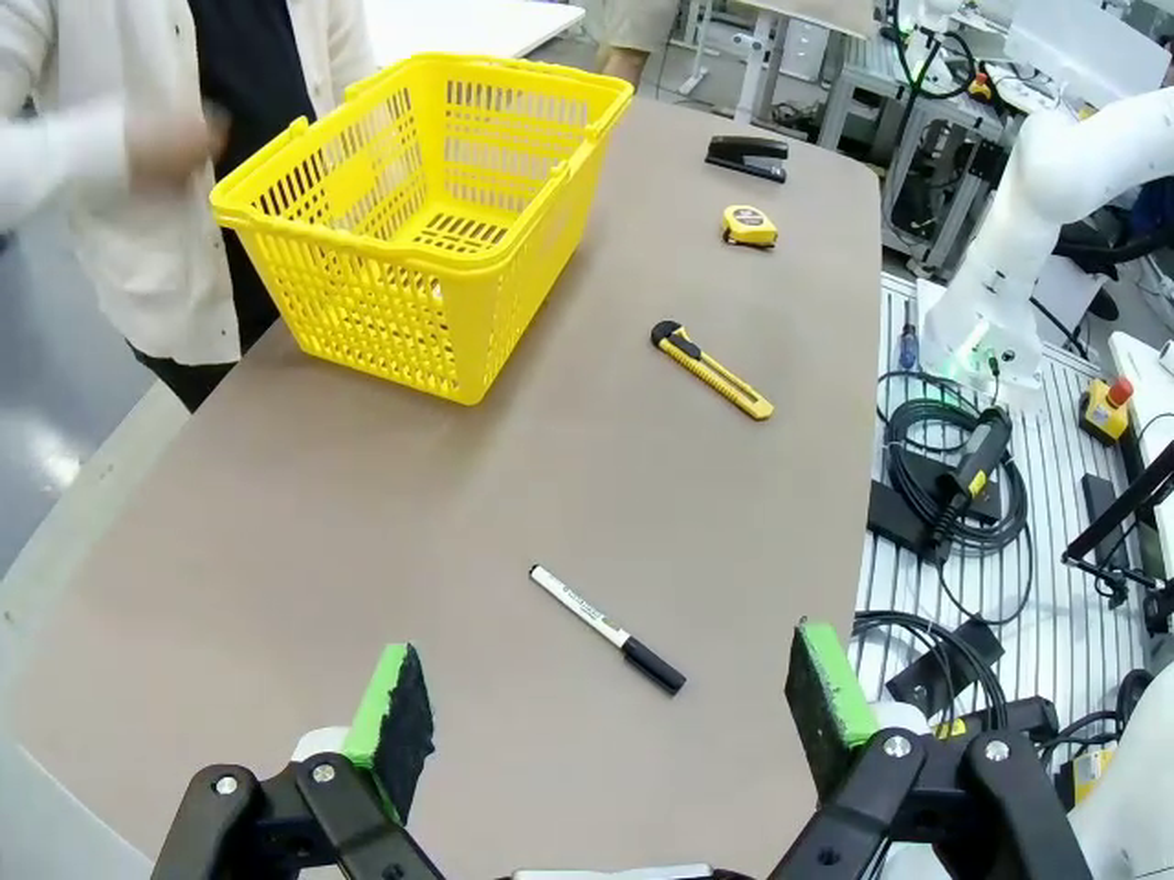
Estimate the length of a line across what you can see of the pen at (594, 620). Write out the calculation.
True size ≈ 13.5 cm
Endpoints: (531, 571), (679, 686)
Apparent size = √((679 − 531)² + (686 − 571)²) = 187 px
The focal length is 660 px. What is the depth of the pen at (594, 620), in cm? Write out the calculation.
Depth = focal length × true size ÷ apparent size = 660 × 13.5 ÷ 187 = 47.6 cm
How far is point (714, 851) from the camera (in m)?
0.369
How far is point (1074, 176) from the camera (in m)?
0.586
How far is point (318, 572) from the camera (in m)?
0.466
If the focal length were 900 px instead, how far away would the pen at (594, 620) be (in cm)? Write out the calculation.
Depth = focal length × true size ÷ apparent size = 900 × 13.5 ÷ 187 = 65.0 cm
